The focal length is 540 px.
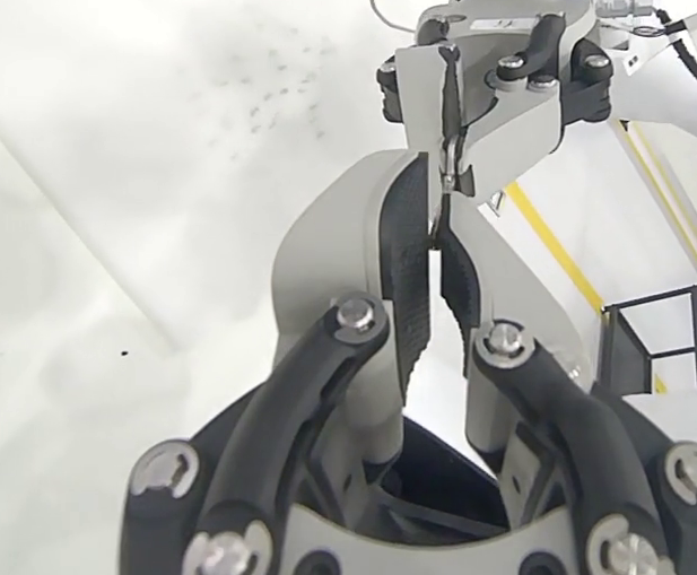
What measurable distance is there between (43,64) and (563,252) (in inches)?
87.04

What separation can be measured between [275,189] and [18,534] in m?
0.18

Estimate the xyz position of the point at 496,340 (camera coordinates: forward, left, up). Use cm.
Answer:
(8.8, -2.4, -0.9)

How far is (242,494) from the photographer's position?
73 mm

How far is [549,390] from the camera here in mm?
82

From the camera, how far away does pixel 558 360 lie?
3.44 inches

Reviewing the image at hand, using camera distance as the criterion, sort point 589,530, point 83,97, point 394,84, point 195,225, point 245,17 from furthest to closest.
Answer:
point 245,17 > point 195,225 > point 83,97 > point 394,84 > point 589,530

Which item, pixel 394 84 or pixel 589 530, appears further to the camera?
pixel 394 84

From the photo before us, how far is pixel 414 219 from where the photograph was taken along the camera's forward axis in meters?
0.12

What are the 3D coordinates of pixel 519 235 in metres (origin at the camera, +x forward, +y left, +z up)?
(1.941, -0.629, 0.186)

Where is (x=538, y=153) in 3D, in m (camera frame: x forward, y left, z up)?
(0.160, -0.059, 0.042)

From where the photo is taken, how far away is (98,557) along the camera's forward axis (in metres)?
0.22

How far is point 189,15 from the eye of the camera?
283mm

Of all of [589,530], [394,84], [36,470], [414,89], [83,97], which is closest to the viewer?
[589,530]

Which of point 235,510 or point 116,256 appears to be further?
point 116,256

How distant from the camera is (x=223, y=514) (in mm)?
71

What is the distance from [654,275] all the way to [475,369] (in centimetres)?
344.1

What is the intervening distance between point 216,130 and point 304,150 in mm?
59

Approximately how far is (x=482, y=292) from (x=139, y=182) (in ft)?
0.65

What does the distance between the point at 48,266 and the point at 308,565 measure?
7.59 inches

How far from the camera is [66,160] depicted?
0.23 meters

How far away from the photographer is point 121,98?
25.1cm
